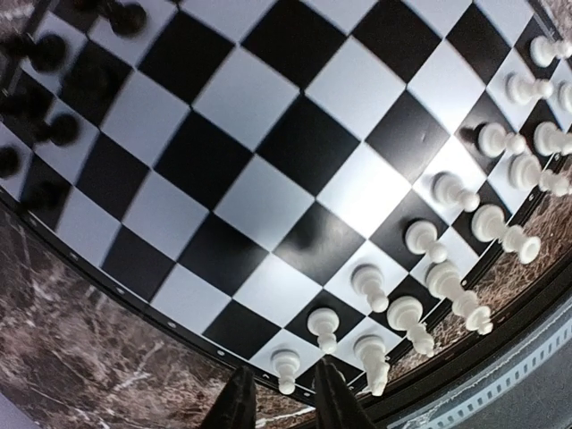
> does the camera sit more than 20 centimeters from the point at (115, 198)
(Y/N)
N
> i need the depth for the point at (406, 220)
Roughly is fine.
13 centimeters
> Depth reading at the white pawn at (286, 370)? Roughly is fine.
16 centimeters
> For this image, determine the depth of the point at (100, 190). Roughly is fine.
13 centimeters
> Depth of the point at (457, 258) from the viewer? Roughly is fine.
14 centimeters
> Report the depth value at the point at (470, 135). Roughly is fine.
12 centimeters
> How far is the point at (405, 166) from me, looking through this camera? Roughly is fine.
13 centimeters
